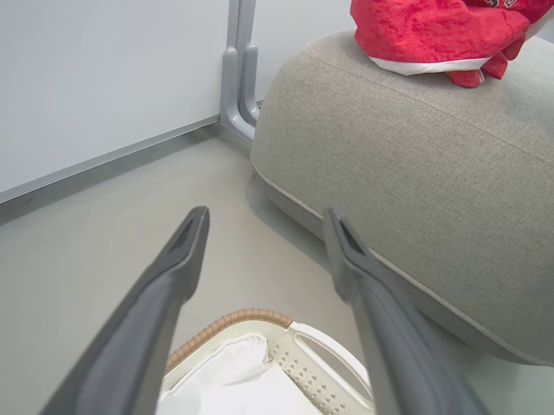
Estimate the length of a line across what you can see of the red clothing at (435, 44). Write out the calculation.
Actual span ≈ 18.2 cm
Opposite edges: (358, 44), (523, 44)
Span in the image = 523 - 358 = 165 px
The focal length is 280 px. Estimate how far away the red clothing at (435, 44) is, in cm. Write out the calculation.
Distance from the camera = focal length * actual span / span in the image = 280 * 18.2 / 165 = 30.9 cm
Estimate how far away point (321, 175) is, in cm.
42.1
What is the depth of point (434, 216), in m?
0.34
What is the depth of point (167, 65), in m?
0.54
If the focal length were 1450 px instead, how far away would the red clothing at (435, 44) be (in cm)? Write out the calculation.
Distance from the camera = focal length * actual span / span in the image = 1450 * 18.2 / 165 = 159.9 cm
